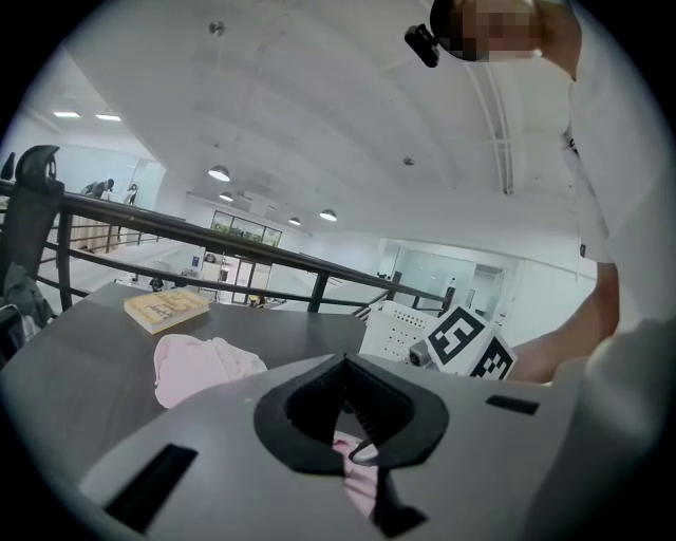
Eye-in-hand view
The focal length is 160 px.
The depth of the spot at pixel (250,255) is 68.0 cm.
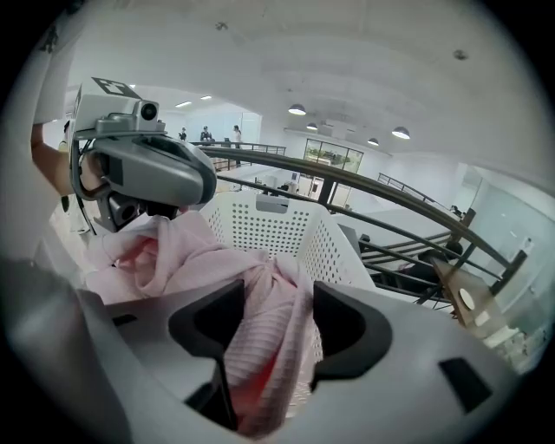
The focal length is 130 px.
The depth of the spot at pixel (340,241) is 21.7 cm.
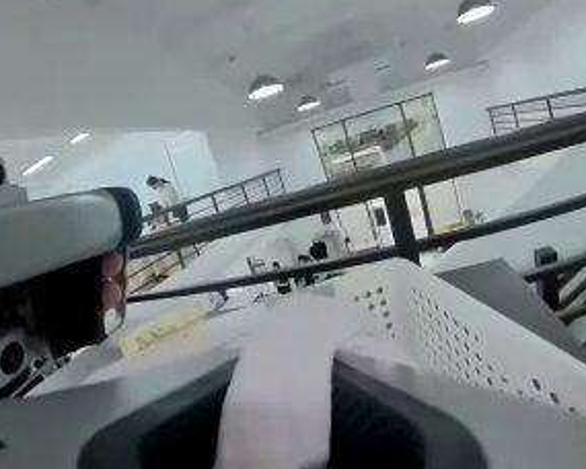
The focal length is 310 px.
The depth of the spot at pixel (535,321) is 42.5 cm.
